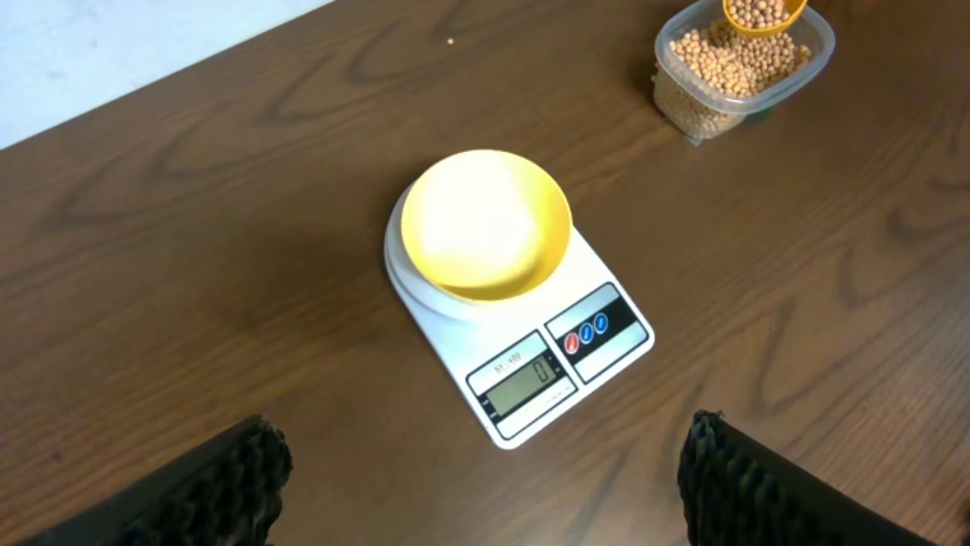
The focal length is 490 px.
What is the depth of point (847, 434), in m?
0.383
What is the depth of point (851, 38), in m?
0.552
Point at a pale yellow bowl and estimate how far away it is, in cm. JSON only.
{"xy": [487, 217], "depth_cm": 39.4}
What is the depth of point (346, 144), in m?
0.465
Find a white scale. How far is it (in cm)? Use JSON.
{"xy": [534, 349], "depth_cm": 37.6}
